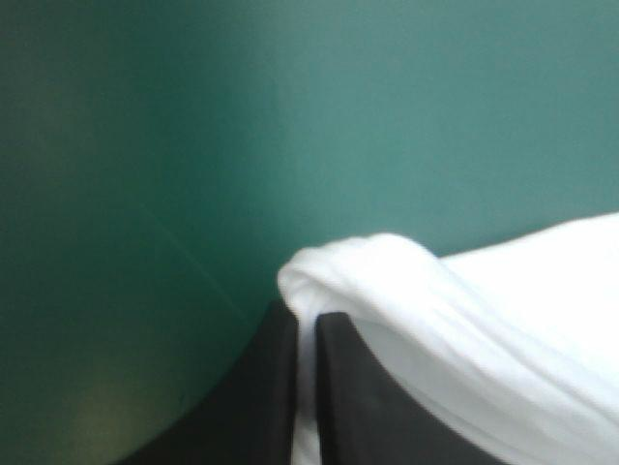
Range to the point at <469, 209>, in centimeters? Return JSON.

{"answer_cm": 17.9}

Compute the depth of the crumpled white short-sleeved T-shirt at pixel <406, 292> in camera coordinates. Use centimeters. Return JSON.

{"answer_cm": 16.2}

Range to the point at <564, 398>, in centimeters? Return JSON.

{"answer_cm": 15.9}

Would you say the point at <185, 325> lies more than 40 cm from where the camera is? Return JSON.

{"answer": false}

